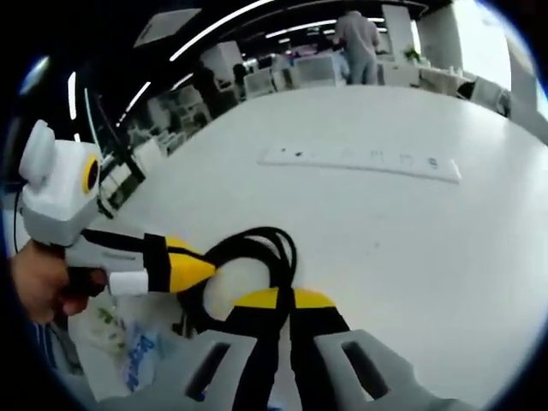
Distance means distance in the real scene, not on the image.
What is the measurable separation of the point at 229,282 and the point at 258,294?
62 millimetres

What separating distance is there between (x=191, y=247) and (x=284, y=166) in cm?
16.1

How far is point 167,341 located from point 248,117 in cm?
57.5

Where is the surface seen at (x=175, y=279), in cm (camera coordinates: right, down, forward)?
(-7.6, 5.0, 10.4)

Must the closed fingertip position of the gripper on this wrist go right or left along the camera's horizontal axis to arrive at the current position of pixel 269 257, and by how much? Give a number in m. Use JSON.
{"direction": "left", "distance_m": 0.023}

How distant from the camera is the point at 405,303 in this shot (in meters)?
0.092

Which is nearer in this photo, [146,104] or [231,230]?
[231,230]

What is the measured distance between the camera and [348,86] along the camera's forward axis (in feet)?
1.801

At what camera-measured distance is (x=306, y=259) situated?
0.467 feet

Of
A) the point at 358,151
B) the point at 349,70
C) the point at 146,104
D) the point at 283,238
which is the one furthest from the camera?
the point at 146,104

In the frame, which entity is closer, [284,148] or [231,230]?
[231,230]

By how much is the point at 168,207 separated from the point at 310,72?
1.893 m

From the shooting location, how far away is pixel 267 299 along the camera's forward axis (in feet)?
0.294

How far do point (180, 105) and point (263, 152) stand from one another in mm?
4630

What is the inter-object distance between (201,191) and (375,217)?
0.247m

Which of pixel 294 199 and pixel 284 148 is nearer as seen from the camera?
pixel 294 199

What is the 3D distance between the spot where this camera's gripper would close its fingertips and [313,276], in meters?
0.013

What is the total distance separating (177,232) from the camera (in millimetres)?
215

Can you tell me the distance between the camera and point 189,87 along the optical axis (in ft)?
10.246

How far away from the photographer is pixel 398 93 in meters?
0.402

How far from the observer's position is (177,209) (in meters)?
0.254

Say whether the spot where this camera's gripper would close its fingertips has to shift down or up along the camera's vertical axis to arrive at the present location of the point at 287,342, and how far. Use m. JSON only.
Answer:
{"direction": "down", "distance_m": 0.036}

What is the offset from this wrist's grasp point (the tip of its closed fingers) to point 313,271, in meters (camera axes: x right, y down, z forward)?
(0.013, -0.007, 0.006)

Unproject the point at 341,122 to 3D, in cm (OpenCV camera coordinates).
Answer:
(11.3, -16.8, 31.0)

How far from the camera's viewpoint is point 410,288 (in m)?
0.098

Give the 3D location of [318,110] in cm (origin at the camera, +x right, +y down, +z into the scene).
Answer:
(8.7, -23.7, 38.7)

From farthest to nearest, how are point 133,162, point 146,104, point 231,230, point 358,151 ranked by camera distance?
point 146,104 → point 133,162 → point 358,151 → point 231,230
